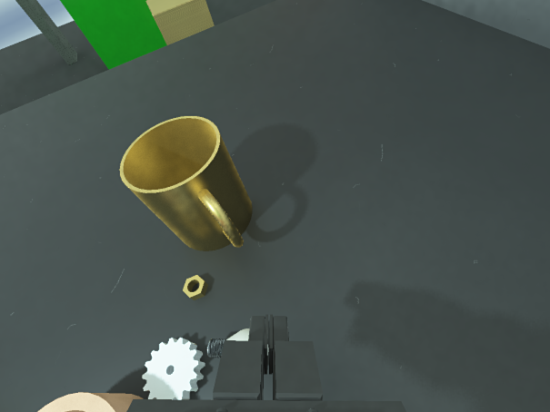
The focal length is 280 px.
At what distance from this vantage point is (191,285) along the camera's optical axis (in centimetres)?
27.3

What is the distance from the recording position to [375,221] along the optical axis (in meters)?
0.278

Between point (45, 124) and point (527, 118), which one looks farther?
point (45, 124)

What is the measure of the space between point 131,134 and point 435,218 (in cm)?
44.4

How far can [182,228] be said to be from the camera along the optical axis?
257 millimetres

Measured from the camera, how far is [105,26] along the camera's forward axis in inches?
83.15

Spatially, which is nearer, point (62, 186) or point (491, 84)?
point (491, 84)

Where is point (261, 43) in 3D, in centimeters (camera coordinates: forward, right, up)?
(53.6, -2.6, 31.6)

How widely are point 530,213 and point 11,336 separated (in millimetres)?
518

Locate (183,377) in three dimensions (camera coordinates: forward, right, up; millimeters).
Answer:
(220, -72, -136)

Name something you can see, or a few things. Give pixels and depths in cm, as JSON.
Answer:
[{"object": "nut", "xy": [191, 284], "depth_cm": 27.3}, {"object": "mug", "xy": [181, 202], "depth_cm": 22.5}, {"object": "gear", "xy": [165, 367], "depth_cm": 22.7}]

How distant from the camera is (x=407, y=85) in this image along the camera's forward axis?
0.383 metres

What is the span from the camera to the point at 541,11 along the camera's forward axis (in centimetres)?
36.0

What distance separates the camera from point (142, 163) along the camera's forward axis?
26.4cm

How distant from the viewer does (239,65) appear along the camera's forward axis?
503 millimetres

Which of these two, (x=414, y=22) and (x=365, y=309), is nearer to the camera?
(x=365, y=309)

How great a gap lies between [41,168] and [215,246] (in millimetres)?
363

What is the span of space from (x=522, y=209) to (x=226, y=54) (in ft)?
1.701
